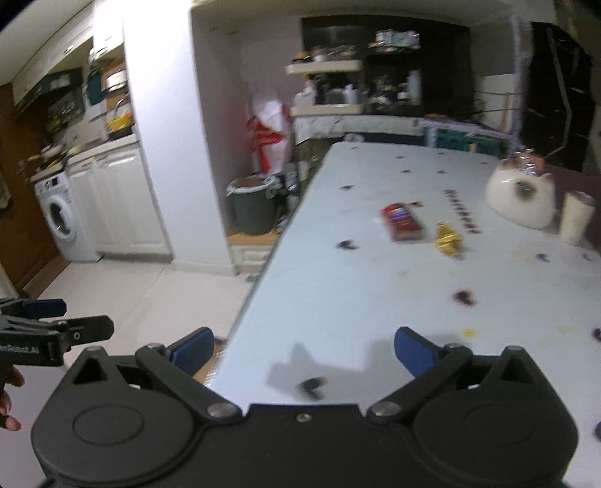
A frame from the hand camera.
camera to the gold wrapper at (447,239) distance pls
Report lengths in millimetres.
Answer:
395
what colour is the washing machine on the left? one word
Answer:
White
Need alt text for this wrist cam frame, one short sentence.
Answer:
A robot gripper reaches over a long table with a few small items on it, with a kitchen area to the left.
Of the two, the red wrapper at (402,222) and the white table at (357,293), which one is farther back?
Answer:
red wrapper
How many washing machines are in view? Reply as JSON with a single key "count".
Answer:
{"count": 1}
the depth at the white cat-shaped pot at (522,198)? Report lengths in millimetres.
Answer:
433
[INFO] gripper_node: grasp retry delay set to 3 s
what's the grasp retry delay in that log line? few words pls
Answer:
3 s
